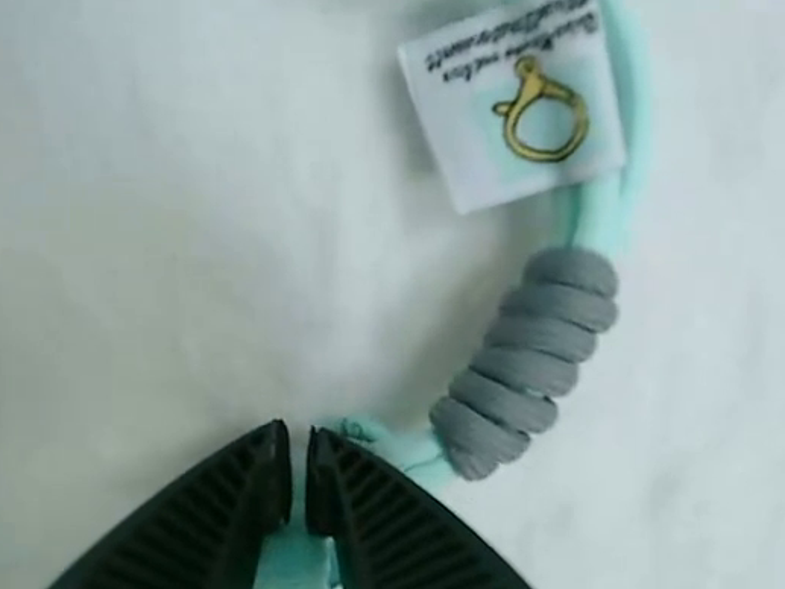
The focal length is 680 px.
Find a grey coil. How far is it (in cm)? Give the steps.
Pixel: (529, 360)
Edge pixels: (456, 471), (599, 256)
Size in pixels = sqrt((599 - 456)^2 + (471 - 256)^2) = 258 px
Physical size: about 4.5 cm
Distance from the camera = focal length * physical size / size in pixels = 680 * 4.5 / 258 = 11.9 cm
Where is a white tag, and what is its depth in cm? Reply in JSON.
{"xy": [513, 102], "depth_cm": 11.6}
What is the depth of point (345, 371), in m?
0.130
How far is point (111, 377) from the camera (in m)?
0.133
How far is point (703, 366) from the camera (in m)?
0.126
